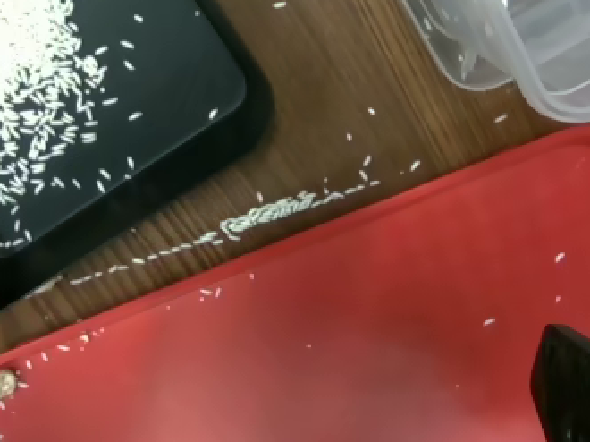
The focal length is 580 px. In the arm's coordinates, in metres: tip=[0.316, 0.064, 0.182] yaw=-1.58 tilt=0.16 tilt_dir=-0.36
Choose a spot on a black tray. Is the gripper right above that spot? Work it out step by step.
Black tray: pixel (202, 76)
Going straight down, the gripper lands at: (234, 100)
Gap right in the picture ≈ -0.014 m
Gap up in the picture ≈ 0.012 m
Picture right, in the arm's axes = (cos(yaw), sin(yaw)) = (cos(-1.58), sin(-1.58)) = (-0.009, -1.000)
Picture up, in the arm's axes = (-sin(yaw), cos(yaw)) = (1.000, -0.009)
Move = gap right × picture right + gap up × picture up = -0.014 × (-0.009, -1.000) + 0.012 × (1.000, -0.009) = (0.012, 0.014) m
Target = tip + move = (0.316, 0.064) + (0.012, 0.014) = (0.328, 0.078) m
Distance to move = √(0.012² + 0.014²) = 0.018 m
Lined up (within 0.02 m)? 0.018 < 0.02, so yes
